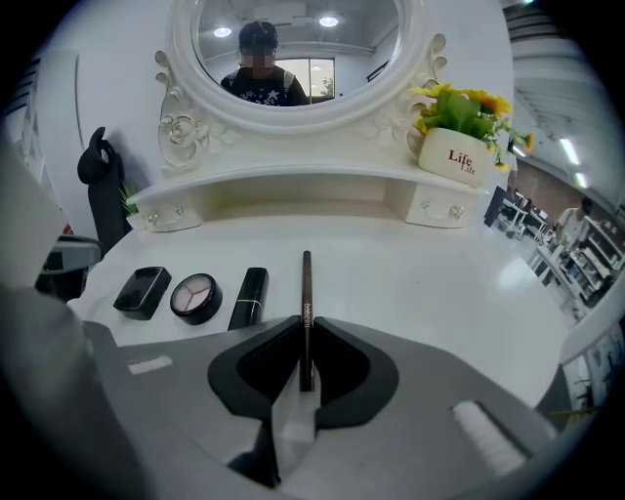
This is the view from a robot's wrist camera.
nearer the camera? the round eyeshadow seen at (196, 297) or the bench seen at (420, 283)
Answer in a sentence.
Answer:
Comparing the round eyeshadow seen at (196, 297) and the bench seen at (420, 283), the smaller distance from the camera belongs to the round eyeshadow.
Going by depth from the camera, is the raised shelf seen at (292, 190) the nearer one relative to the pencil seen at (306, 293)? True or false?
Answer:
false
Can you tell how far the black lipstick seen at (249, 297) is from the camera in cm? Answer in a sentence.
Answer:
From the viewpoint of this photo, the black lipstick seen at (249, 297) is 11.1 cm away.
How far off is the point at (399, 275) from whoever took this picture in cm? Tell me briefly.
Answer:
The point at (399, 275) sits 14.7 cm from the camera.
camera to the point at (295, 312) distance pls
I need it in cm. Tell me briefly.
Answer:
The point at (295, 312) sits 12.1 cm from the camera.
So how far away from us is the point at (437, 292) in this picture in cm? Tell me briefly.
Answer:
The camera depth at the point at (437, 292) is 12.6 cm.
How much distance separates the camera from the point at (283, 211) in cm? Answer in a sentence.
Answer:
Seen from the camera, the point at (283, 211) lies at a depth of 27.4 cm.
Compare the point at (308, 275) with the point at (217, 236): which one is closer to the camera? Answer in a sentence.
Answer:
When the point at (308, 275) and the point at (217, 236) are compared by distance to the camera, the closer is the point at (308, 275).
